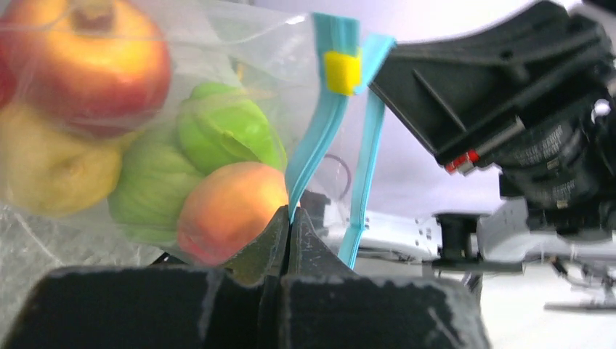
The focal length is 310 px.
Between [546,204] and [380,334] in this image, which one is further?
[546,204]

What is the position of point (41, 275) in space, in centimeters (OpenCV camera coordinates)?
(-23.3, 8.6, 27.2)

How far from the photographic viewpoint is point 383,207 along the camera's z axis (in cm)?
74.9

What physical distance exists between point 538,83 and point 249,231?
0.179m

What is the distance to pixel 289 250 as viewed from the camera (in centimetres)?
9.5

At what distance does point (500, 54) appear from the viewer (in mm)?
166

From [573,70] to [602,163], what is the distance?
98mm

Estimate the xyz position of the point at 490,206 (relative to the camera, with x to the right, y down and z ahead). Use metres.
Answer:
(0.385, 0.064, 0.654)

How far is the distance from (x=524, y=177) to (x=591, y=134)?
4.5 cm

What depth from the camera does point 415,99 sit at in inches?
7.39

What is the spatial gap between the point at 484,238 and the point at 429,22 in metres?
0.378

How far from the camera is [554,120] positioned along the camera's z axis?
0.553ft

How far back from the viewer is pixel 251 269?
0.077 m

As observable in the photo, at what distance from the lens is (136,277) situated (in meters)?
0.033

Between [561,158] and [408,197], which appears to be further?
[408,197]

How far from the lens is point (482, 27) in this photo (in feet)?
1.722

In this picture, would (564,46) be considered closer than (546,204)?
Yes
